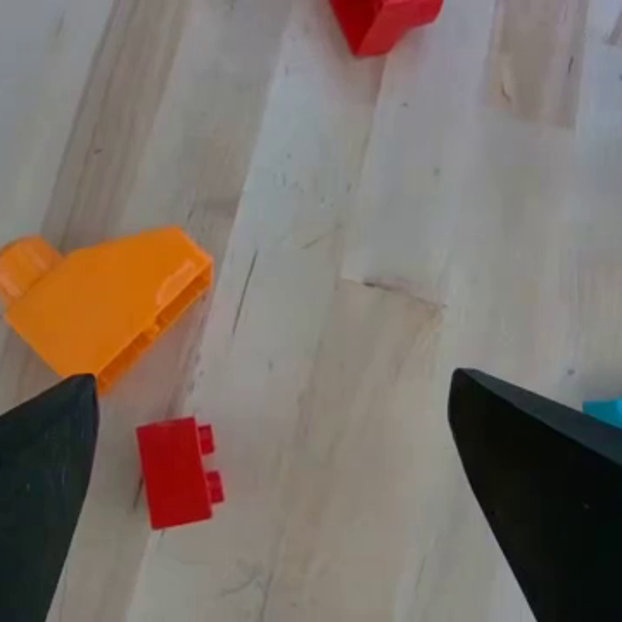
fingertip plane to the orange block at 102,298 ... 8.1 cm.
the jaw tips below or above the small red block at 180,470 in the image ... Above.
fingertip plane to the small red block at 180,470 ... 5.2 cm.
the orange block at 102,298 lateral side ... Left.
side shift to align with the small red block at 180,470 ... Left 2.7 cm.
